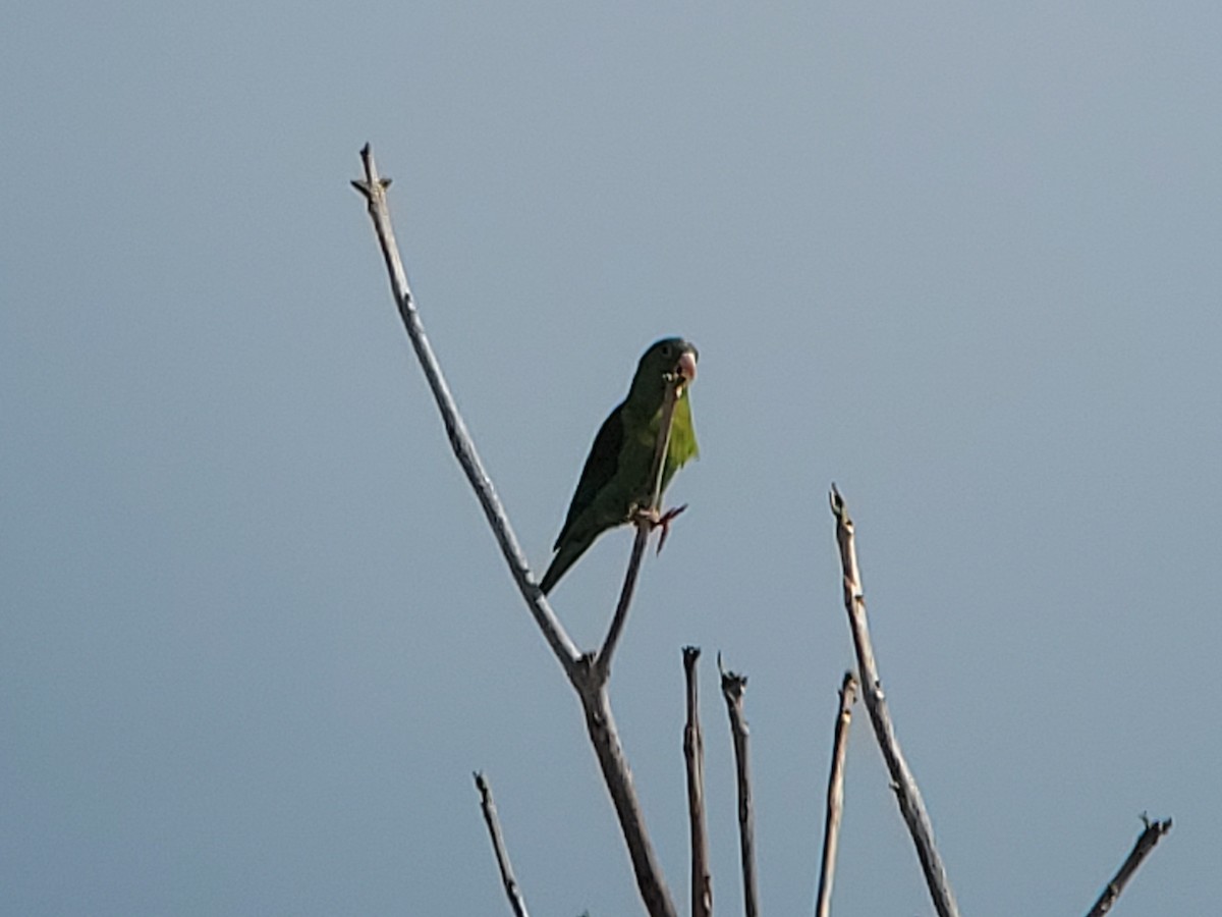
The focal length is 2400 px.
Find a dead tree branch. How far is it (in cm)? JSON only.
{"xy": [454, 418], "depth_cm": 141.1}
